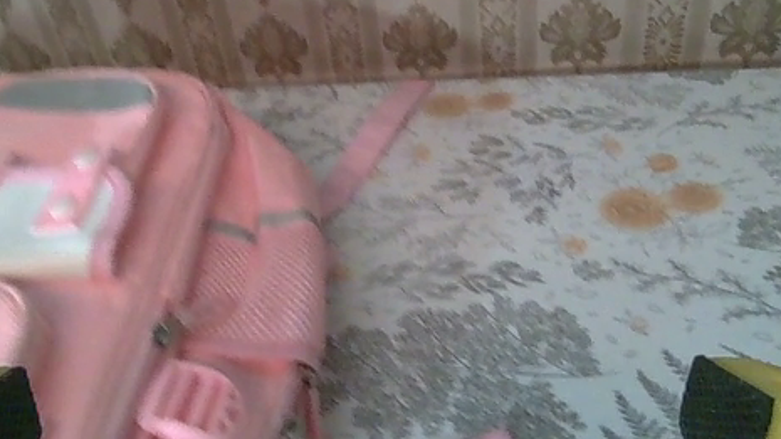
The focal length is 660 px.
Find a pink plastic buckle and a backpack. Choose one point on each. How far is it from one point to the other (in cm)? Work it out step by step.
Pink plastic buckle: pixel (190, 407), depth ≈ 26.3 cm
Backpack: pixel (94, 229), depth ≈ 29.9 cm
Offset across the image ≈ 8.5 cm
Depth offset = 29.9 - 26.3 = 3.6 cm
Total distance = √(offset across the image² + depth offset²) = √(8.5² + 3.6²) = 9.2 cm
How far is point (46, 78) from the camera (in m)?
0.417
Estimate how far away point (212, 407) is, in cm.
26.5
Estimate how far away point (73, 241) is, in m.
0.295
